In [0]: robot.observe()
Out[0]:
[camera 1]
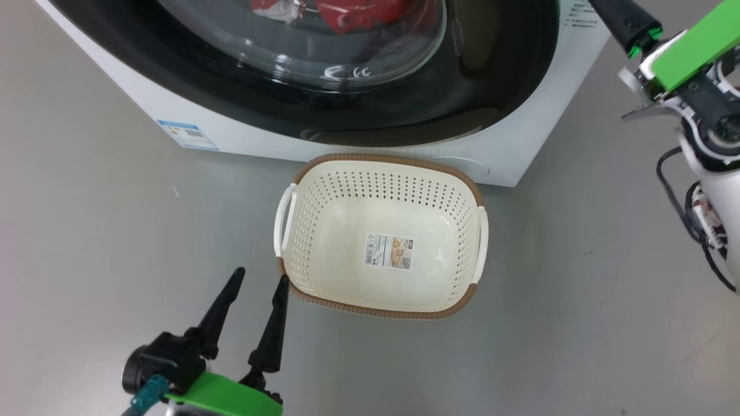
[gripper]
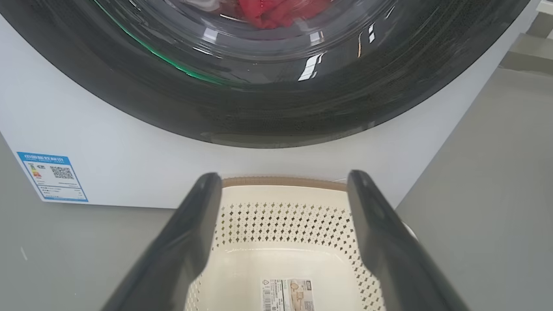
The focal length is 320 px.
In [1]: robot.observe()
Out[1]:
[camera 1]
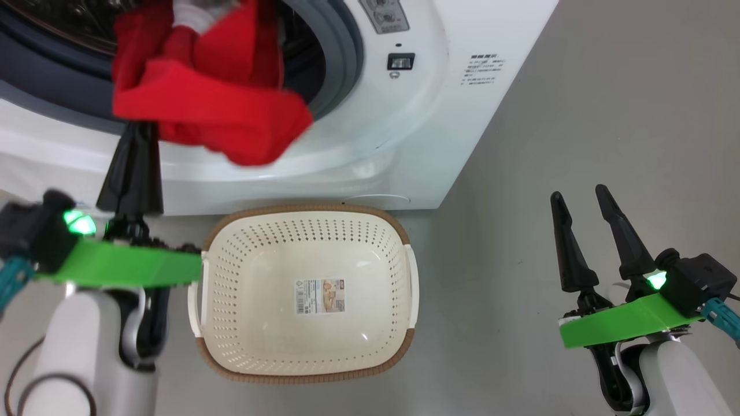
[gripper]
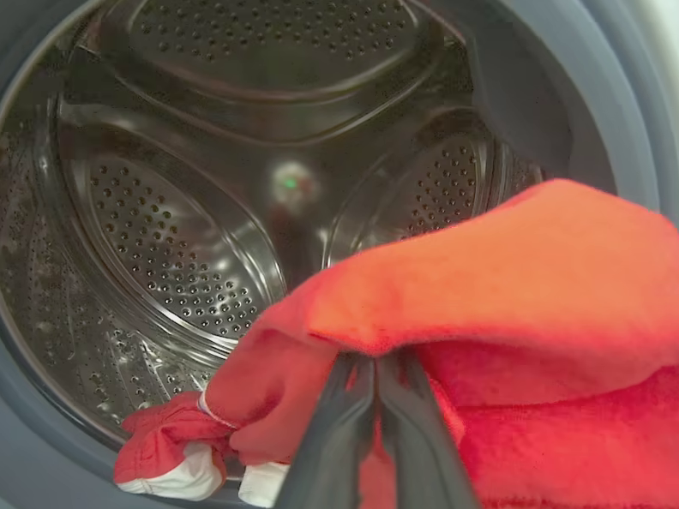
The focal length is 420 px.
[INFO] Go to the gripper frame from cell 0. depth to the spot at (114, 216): 551 millimetres.
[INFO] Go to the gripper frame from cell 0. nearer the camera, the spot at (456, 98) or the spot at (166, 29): The spot at (166, 29).
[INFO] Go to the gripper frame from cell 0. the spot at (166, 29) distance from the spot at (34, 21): 113 millimetres.
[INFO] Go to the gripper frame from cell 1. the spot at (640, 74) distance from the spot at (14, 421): 333 millimetres.
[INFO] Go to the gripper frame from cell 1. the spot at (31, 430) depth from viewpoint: 236 millimetres.
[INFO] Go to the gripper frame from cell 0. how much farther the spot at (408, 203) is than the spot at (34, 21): 398 millimetres.
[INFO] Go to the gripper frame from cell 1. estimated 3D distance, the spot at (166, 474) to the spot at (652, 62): 293 millimetres.
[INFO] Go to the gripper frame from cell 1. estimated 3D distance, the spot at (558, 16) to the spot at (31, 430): 314 millimetres.
